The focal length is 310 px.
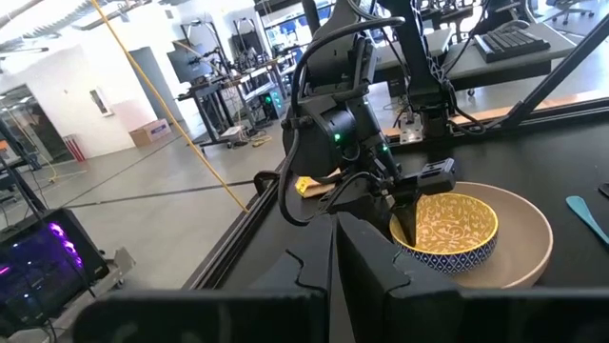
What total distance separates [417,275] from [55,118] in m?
7.462

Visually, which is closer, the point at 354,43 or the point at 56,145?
the point at 354,43

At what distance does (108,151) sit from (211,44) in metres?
3.130

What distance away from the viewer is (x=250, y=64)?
496.7 cm

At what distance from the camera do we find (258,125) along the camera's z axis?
5.141m

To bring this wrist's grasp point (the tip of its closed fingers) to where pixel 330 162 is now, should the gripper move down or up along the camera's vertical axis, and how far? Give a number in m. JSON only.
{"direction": "up", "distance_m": 0.031}

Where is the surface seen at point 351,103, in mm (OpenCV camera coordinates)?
(51, -80, 349)

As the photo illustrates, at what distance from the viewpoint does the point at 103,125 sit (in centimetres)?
585.3

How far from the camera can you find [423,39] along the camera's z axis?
1.918ft

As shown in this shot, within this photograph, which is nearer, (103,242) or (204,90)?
(103,242)

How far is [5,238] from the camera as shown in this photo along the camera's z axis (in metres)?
1.727

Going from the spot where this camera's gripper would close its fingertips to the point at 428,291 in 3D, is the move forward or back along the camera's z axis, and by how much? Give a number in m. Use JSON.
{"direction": "back", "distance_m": 0.055}

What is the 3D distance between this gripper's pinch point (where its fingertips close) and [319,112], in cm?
20.5

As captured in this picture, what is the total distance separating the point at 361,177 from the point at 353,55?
0.425ft

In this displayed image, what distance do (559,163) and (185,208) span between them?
3031 mm

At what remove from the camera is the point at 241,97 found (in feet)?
15.840

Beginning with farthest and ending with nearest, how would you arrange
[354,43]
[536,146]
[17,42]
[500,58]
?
1. [17,42]
2. [500,58]
3. [536,146]
4. [354,43]

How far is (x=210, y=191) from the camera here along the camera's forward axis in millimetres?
3223

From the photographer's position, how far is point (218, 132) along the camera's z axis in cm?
500.1

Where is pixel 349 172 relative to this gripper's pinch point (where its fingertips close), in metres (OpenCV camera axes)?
(0.040, -0.021, 0.252)

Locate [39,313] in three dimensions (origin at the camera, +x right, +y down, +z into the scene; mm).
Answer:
(-1568, 817, 1789)

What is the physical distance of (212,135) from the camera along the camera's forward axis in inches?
186.95

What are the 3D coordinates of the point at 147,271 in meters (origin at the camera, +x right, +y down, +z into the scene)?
(-1.164, 0.703, 2.227)

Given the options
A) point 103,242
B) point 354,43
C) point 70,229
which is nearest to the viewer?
point 354,43

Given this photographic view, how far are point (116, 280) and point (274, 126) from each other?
3212 mm

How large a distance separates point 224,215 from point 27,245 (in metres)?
1.260

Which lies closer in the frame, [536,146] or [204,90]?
[536,146]
